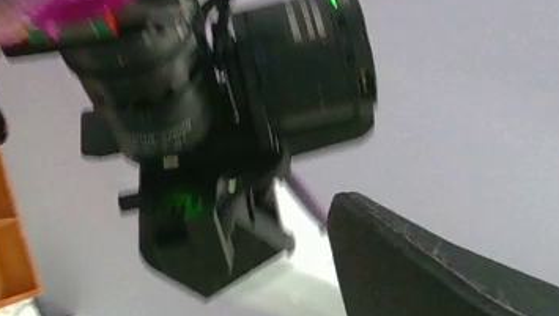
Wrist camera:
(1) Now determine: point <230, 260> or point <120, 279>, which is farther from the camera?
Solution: Point <120, 279>, it's more distant.
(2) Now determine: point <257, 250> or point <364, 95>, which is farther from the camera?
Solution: Point <257, 250>, it's more distant.
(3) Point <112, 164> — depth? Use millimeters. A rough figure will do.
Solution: Maybe 841 mm.
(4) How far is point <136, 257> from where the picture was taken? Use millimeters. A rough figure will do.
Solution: Somewhere near 865 mm.
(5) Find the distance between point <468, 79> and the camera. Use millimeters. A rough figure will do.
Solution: Approximately 764 mm.
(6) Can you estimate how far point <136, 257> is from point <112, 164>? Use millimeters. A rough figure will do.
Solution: It's about 125 mm.
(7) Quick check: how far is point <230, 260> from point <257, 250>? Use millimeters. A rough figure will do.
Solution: Somewhere around 16 mm.
